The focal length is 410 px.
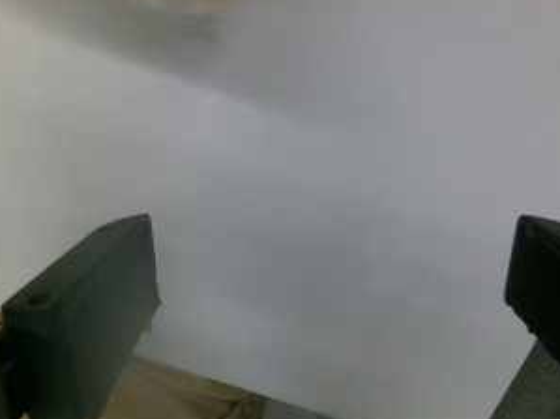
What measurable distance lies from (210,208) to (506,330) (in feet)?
0.846

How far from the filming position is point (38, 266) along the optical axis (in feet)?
0.963

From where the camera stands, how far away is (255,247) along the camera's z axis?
300mm

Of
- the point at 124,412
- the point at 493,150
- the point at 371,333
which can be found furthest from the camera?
the point at 124,412

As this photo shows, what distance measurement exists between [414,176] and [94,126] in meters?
0.224

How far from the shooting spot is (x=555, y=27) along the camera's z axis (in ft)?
0.888

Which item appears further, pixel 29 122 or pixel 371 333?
pixel 371 333

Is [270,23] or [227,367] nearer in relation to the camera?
[270,23]

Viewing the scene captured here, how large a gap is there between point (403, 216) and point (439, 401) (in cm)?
16.7

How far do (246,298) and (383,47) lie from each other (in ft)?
0.668

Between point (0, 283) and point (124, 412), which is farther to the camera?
point (124, 412)

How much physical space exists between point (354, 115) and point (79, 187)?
19.6cm

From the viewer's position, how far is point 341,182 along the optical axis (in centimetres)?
29.1

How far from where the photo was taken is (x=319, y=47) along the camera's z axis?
0.878 ft

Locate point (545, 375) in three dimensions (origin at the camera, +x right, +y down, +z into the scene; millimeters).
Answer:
(784, 489, 1165)

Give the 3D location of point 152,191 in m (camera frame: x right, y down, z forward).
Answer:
(-0.088, -0.012, 0.285)

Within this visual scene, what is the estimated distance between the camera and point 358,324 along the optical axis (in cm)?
31.9

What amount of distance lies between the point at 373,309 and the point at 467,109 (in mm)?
164

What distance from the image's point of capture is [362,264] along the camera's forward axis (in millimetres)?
307

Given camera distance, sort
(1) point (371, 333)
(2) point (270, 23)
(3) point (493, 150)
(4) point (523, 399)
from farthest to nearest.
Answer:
(4) point (523, 399) → (1) point (371, 333) → (3) point (493, 150) → (2) point (270, 23)

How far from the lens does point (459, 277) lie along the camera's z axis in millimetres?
313

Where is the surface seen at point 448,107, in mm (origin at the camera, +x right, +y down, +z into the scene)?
(119, -72, 282)

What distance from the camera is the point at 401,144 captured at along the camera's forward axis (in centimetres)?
28.7
